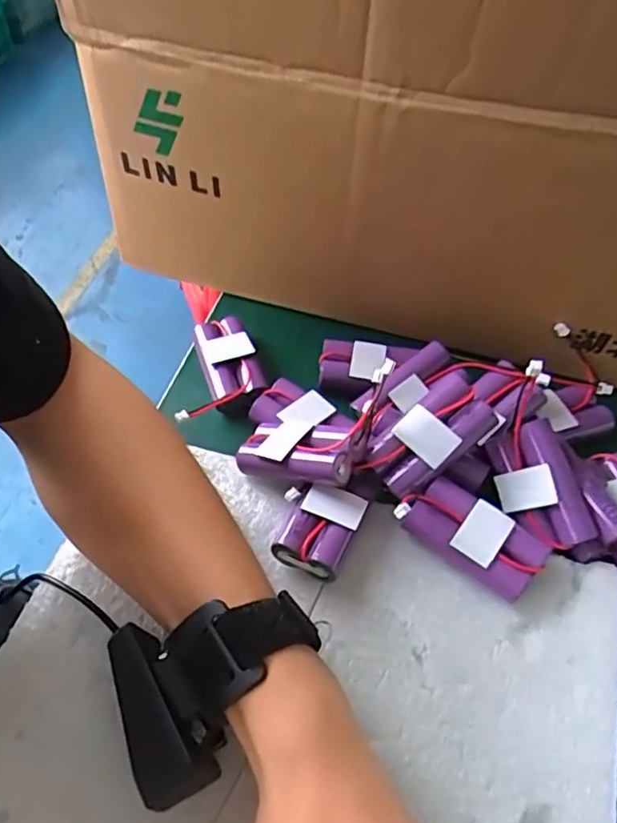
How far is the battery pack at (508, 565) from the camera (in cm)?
31.1
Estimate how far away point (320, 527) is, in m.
0.303
